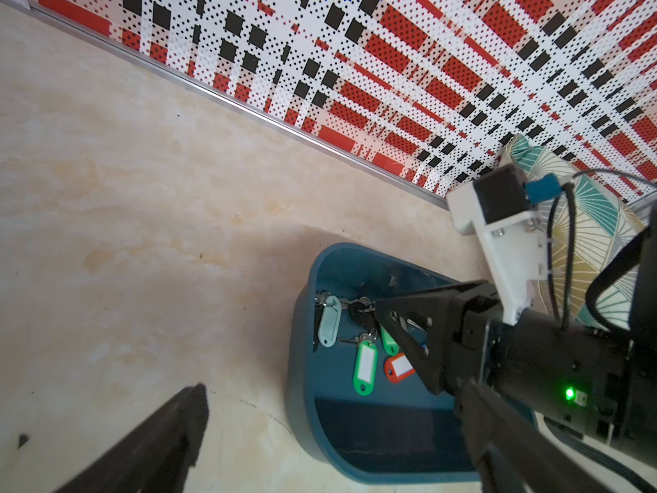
Depth of the spot at x=410, y=132 from the viewer?
19.4in
distance camera the spot at x=237, y=165
12.8in
Any idea how far the spot at x=237, y=165 is from the spot at x=341, y=335?
8.5in
quick check: the spot at x=350, y=444 or the spot at x=341, y=335 closer to cam?
The spot at x=350, y=444
How much further from the camera does the spot at x=155, y=231 appear to be than the spot at x=10, y=378?
3.2in
Looking at this photo, what's the depth of the spot at x=99, y=140?
10.2in
How far is the spot at x=99, y=140 away from the spot at x=155, y=231?
4.0in
Let me check the distance from the spot at x=410, y=132 to the spot at x=10, y=378.
21.0in
